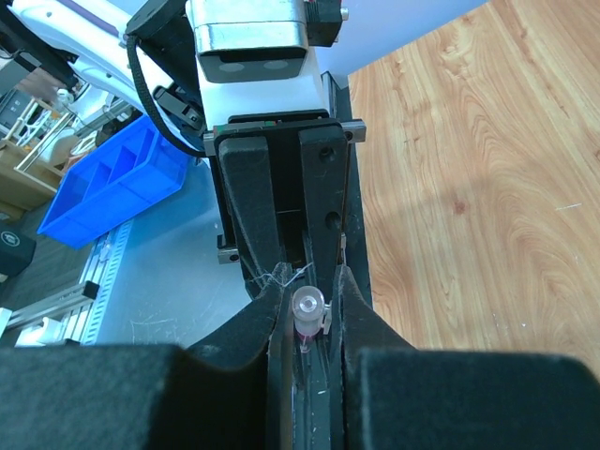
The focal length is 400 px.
Seen from the camera, which is farther off, the spot at <472, 54> or the spot at <32, 236>? the spot at <32, 236>
Seen from the camera, which is farther off, the spot at <478, 23> or the spot at <443, 175>? the spot at <478, 23>
Seen from the camera, which is farther off, the spot at <337, 110> or the spot at <358, 329>? the spot at <337, 110>
What is the depth value of the spot at <389, 34>? 0.652 m
Straight-line distance, the spot at <337, 110> to the spot at <478, 23>? 0.237 m
